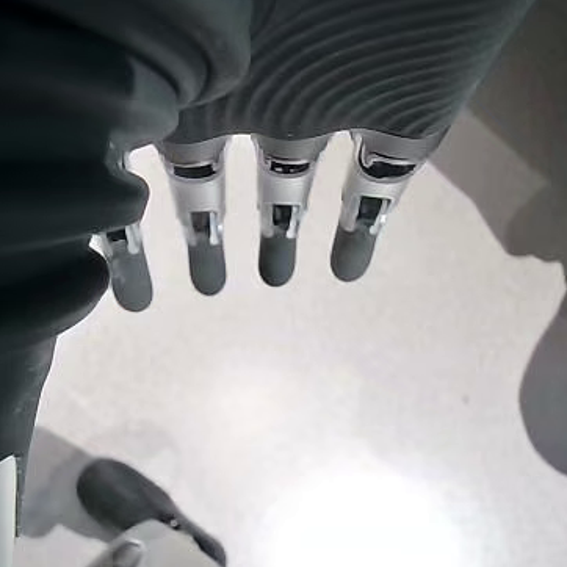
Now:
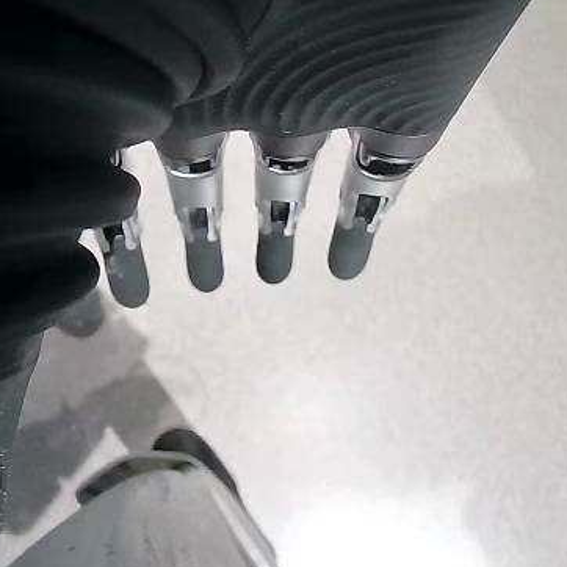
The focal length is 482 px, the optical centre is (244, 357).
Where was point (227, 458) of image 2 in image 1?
[151, 473]
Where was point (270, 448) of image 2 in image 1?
[187, 450]
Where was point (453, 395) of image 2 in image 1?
[329, 345]
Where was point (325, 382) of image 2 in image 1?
[216, 373]
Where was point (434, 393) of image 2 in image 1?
[313, 350]
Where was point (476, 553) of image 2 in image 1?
[394, 473]
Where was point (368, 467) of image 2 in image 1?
[279, 434]
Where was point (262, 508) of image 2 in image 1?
[198, 506]
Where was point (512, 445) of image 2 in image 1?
[392, 370]
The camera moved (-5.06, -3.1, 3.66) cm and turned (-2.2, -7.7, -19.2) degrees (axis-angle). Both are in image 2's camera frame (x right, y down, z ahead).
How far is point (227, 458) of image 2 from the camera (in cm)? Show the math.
Match in image 1: (151, 473)
Lens distortion: small
Corrected for the turn = (151, 473) rotated by (2.2, 7.7, 19.2) degrees = (187, 426)
Shift in x = 187 − 227 = -40 px
Pixels from centre = 187 − 244 = -57 px
Depth = (focal length × move right − pixels from centre × move ahead) / shift = (482 × (-5.06) − (-57) × 3.66) / (-40) = (-2438.92 − (-208.62)) / (-40) = -2230.3 / (-40) = 55.8 cm
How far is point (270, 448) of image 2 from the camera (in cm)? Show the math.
Match in image 1: (187, 450)
Lens distortion: small
Corrected for the turn = (187, 450) rotated by (2.2, 7.7, 19.2) degrees = (227, 418)
Shift in x = 227 − 270 = -43 px
Pixels from centre = 227 − 244 = -17 px
Depth = (focal length × move right − pixels from centre × move ahead) / shift = (482 × (-5.06) − (-17) × 3.66) / (-43) = (-2438.92 − (-62.22)) / (-43) = -2376.7 / (-43) = 55.3 cm
